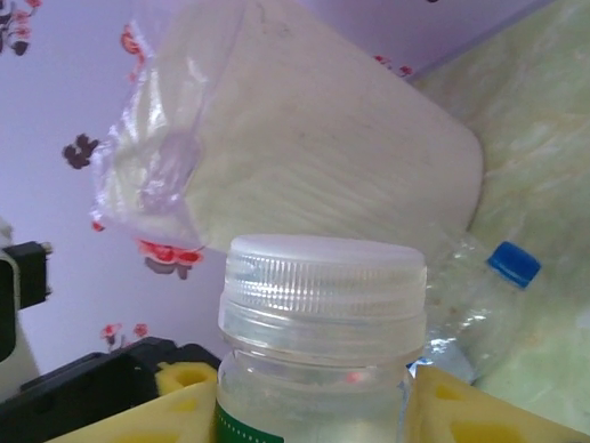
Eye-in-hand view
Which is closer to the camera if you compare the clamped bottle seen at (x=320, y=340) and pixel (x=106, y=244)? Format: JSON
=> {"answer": "clamped bottle seen at (x=320, y=340)"}
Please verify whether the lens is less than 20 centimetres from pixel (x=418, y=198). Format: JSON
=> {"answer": false}
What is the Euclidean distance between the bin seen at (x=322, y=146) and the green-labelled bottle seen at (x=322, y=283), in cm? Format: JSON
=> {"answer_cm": 29.8}
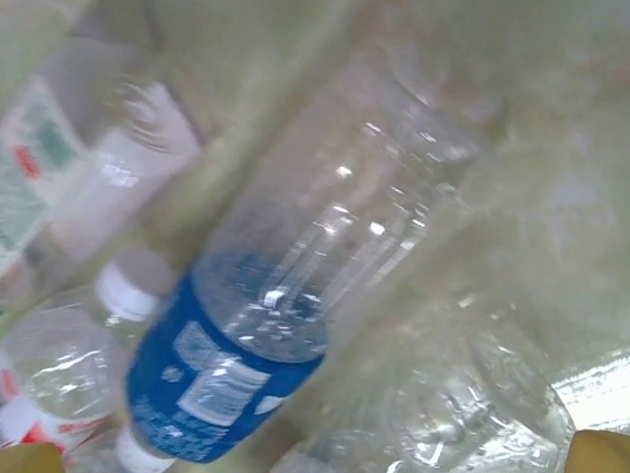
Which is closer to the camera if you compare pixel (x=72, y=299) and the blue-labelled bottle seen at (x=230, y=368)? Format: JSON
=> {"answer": "blue-labelled bottle seen at (x=230, y=368)"}
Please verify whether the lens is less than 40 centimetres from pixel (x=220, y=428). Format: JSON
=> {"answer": true}
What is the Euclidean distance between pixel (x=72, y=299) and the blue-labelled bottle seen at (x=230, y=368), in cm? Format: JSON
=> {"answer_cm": 11.3}
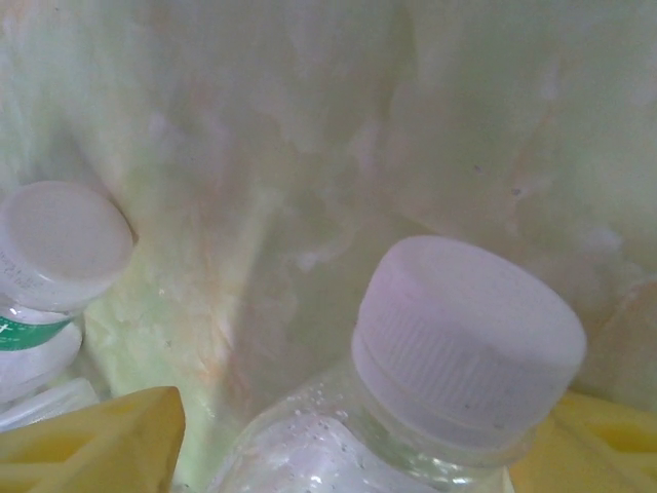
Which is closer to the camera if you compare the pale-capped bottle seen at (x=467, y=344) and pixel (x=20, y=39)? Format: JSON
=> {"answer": "pale-capped bottle seen at (x=467, y=344)"}
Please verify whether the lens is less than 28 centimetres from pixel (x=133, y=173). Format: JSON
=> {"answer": true}
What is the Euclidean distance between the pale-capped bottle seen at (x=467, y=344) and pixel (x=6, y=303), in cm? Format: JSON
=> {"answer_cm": 13.9}
